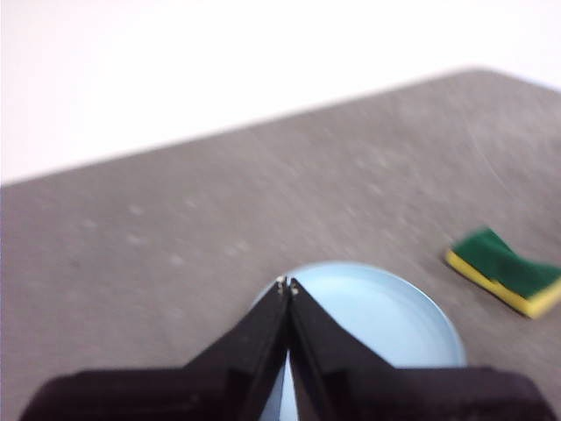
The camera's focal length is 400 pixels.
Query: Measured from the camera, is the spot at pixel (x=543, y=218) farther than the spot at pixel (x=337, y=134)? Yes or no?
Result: no
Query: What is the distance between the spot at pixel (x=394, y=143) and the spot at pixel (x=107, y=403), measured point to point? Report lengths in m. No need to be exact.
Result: 0.77
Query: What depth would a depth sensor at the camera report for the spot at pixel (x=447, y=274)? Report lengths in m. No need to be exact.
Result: 0.48
